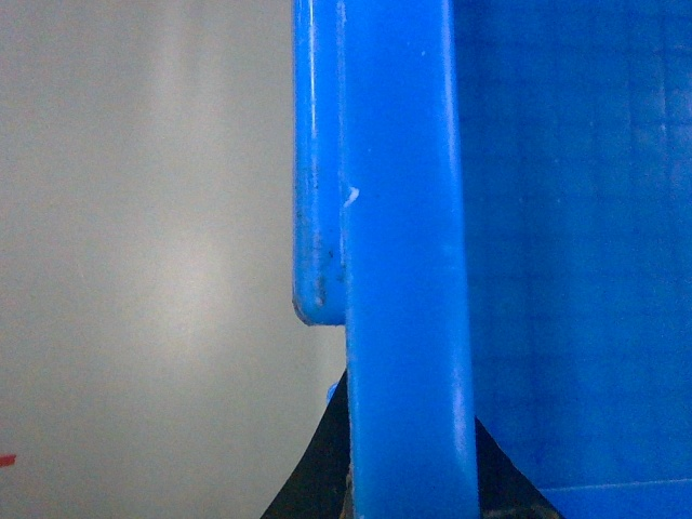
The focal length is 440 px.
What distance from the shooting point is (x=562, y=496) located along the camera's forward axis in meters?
0.21

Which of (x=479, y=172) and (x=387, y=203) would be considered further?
(x=479, y=172)

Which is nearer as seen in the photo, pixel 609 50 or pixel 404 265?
pixel 404 265

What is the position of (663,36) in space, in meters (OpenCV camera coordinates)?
(0.177, -0.135, 0.251)

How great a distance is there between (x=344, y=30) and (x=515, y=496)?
0.07m

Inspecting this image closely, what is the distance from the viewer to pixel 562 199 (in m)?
0.23

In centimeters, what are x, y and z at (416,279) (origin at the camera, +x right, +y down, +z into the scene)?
(0.8, 0.1, 6.0)

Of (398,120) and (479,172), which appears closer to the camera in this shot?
(398,120)

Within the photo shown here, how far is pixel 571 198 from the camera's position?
224mm

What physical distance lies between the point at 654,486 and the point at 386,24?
0.26 meters

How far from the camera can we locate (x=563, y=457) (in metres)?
0.22

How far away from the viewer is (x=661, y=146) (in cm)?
24.1

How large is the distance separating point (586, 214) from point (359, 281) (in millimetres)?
203

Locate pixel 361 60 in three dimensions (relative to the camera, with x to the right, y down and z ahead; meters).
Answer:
(0.001, -0.030, 0.061)

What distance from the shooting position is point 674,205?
245mm

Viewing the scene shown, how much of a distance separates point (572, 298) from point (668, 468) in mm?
99

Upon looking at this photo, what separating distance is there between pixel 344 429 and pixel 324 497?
14mm

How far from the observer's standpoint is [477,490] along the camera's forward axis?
0.197 ft

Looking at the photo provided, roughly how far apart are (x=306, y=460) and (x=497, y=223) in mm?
188

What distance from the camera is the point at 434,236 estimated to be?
6.0cm

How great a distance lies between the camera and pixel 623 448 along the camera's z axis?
0.22 m
